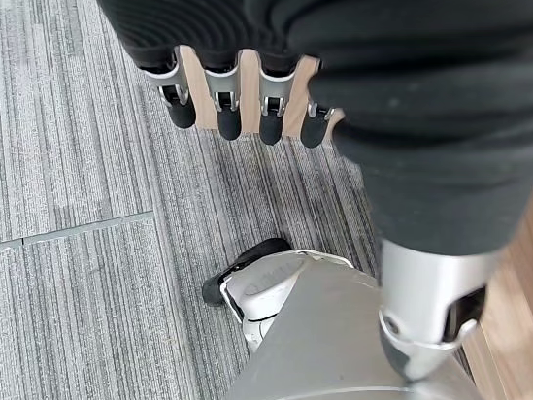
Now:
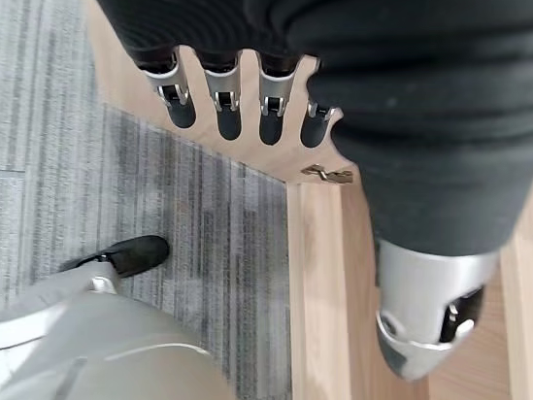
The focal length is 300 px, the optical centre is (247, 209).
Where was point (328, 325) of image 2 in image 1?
[497, 287]
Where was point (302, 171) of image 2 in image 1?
hidden
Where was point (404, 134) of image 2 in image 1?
on the gripper
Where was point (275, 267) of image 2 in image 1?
hidden
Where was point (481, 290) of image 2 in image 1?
on the gripper
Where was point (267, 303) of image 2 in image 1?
hidden
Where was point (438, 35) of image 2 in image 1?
on the gripper
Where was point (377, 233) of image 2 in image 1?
on the gripper
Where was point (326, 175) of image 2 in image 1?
hidden
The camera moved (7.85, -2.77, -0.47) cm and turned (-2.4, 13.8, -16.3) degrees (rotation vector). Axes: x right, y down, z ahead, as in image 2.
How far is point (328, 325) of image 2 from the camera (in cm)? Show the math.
Same point in image 1: (497, 287)
Lens distortion: small
Without the rotation = (497, 287) rotated by (2.4, -13.8, 16.3) degrees = (368, 312)
Disparity in x = 368 - 328 = 40 px
Pixels from centre = 368 - 247 = 121 px
Depth = (focal length * move right - pixels from centre * move ahead) / disparity = (300 * 7.85 - 121 * (-0.47)) / 40 = (2355 - (-56.87)) / 40 = 2411.87 / 40 = 60.3 cm
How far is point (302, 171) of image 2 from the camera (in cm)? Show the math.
Same point in image 1: hidden, so can't triangulate
Depth: about 60.9 cm
